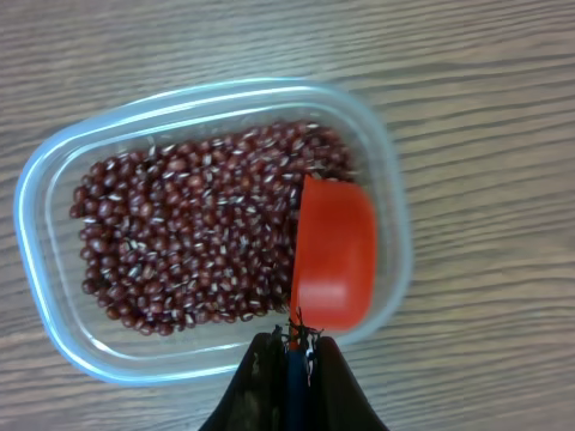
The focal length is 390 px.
Operator: What distance is pixel column 131, row 131 from the camera at?
Robot: 16.4 centimeters
Operator: I'd like to know the distance between pixel column 59, row 407 and pixel column 528, row 29.
Robot: 36.5 centimeters
Operator: Estimate the distance between the camera and pixel column 16, row 111.
Robot: 22.5 centimeters
Operator: what is distance of pixel column 392, row 34 to the camera
Robot: 21.9 centimeters
Operator: depth of pixel column 562, row 20
Robot: 21.8 centimeters
